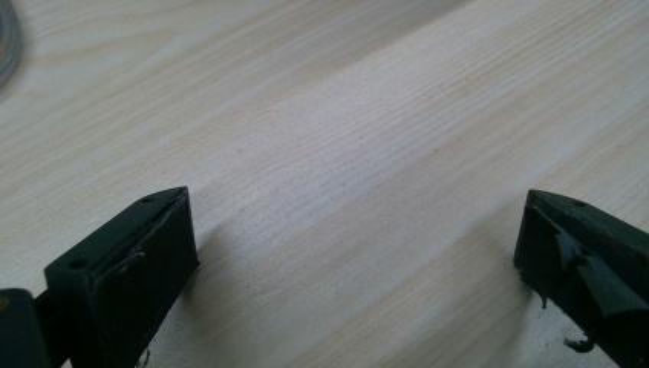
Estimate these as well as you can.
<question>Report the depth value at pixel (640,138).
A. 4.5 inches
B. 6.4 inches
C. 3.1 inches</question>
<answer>A</answer>
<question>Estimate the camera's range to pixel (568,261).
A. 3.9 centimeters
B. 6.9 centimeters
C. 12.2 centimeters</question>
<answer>B</answer>
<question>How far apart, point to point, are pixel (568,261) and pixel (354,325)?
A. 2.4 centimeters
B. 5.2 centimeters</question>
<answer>B</answer>
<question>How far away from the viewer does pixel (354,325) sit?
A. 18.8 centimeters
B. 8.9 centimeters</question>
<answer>B</answer>
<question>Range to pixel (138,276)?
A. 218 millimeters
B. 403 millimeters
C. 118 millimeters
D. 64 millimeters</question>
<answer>D</answer>
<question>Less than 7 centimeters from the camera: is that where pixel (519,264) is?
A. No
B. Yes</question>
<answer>A</answer>
